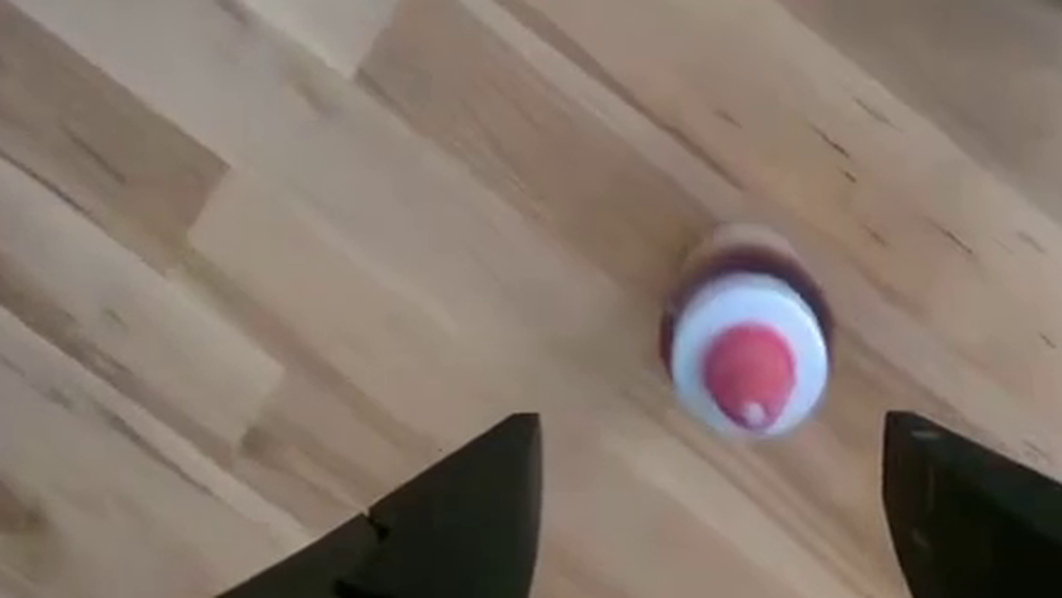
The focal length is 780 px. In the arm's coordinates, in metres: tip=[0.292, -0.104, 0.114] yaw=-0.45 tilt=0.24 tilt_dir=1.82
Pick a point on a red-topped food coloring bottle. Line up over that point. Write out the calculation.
Red-topped food coloring bottle: at (743, 356)
Spot straight below the gripper: (721, 409)
Gap right in the image ≈ 0.003 m
Gap up in the image ≈ 0.007 m
Image right, in the arm's axes = (cos(yaw), sin(yaw)) = (cos(-0.45), sin(-0.45)) = (0.900, -0.435)
Image up, in the arm's axes = (-sin(yaw), cos(yaw)) = (0.435, 0.900)
Move = gap right × image right + gap up × image up = 0.003 × (0.900, -0.435) + 0.007 × (0.435, 0.900) = (0.006, 0.005) m
New position = tip + move = (0.292, -0.104) + (0.006, 0.005) = (0.298, -0.099) m
Distance to move = √(0.006² + 0.005²) = 0.008 m
Lined up before the move (within 0.02 m)? 0.008 < 0.02, so yes
